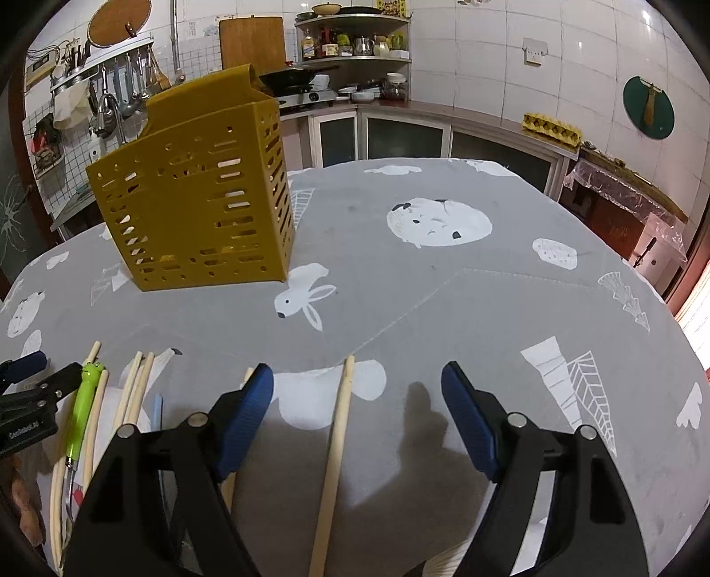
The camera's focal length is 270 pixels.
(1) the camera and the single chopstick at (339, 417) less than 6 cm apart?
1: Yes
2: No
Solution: 2
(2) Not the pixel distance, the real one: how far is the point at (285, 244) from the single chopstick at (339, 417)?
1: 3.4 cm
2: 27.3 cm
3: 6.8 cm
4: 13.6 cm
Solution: 4
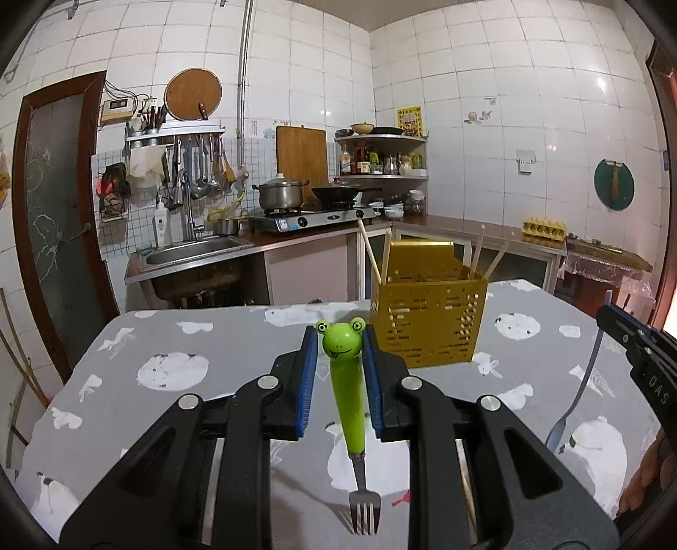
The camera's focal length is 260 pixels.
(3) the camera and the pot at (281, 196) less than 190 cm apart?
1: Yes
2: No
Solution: 1
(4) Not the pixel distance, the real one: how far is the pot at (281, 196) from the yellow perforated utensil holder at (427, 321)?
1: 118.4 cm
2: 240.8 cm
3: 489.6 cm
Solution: 1
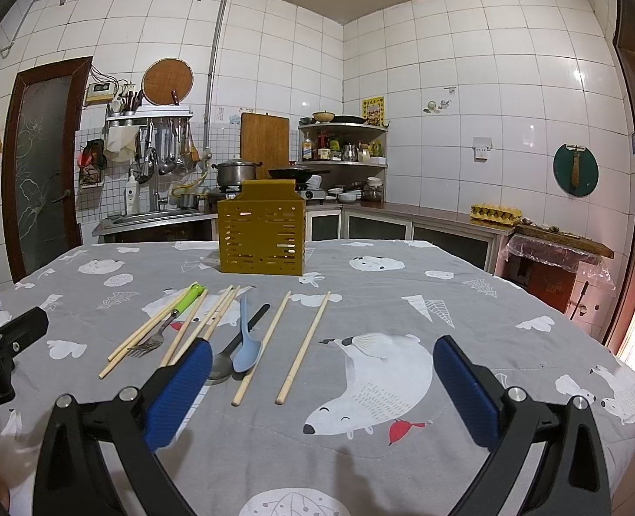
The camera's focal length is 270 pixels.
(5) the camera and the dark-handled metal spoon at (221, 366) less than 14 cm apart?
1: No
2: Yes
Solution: 1
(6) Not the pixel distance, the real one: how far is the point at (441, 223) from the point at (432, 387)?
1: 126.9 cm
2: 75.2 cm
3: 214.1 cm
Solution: 1
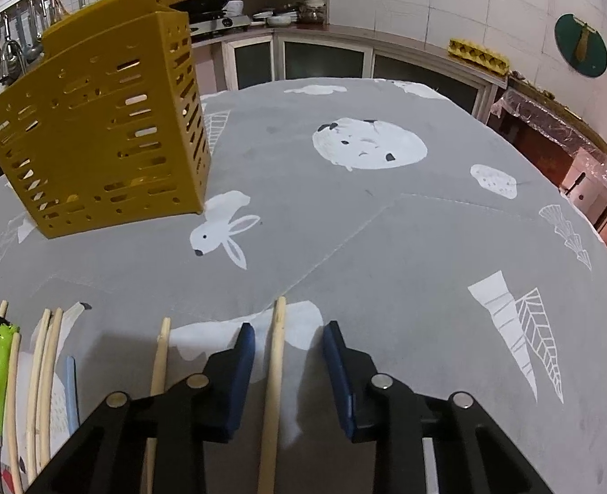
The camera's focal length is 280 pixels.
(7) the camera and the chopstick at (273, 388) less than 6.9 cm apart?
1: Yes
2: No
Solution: 2
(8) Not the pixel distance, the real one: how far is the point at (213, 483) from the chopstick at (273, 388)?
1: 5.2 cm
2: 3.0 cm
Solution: 1
